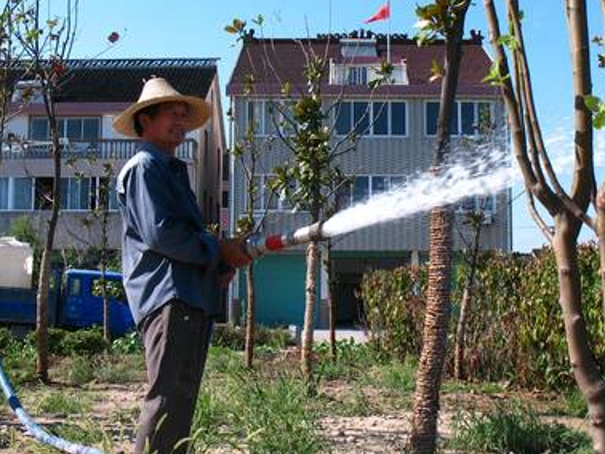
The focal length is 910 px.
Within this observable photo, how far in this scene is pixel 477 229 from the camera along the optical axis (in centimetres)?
1212

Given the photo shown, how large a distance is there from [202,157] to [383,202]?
3352cm

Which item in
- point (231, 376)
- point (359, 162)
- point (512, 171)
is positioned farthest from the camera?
point (359, 162)

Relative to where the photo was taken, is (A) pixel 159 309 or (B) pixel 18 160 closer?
(A) pixel 159 309

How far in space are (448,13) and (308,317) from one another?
7.27m

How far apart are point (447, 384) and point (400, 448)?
520 centimetres

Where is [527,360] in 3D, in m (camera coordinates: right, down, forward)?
(2.42, 1.44, 9.73)

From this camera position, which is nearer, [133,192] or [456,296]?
[133,192]

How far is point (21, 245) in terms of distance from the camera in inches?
857

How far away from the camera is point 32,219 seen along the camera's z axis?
1384 inches

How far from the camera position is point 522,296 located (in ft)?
33.1

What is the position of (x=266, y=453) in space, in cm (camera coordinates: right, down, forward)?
(-17, 105, 428)

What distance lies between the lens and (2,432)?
6.10m

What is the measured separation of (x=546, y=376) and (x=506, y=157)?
5.04 meters

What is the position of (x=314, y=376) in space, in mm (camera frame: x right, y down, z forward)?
(111, 1345, 8253)

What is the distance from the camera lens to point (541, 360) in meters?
9.35

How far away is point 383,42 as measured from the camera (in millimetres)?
32121

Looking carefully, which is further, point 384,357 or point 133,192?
point 384,357

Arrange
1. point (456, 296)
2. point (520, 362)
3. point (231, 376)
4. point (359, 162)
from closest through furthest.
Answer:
point (231, 376), point (520, 362), point (456, 296), point (359, 162)

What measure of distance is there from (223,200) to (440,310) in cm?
3889

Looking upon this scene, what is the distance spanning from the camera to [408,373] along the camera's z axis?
10227mm

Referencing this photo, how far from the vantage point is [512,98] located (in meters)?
2.01

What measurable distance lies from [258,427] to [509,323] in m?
6.40
